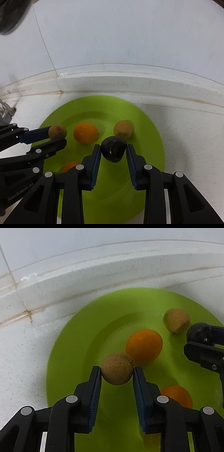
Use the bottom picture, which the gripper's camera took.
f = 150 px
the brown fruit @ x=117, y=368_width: 24 millimeters
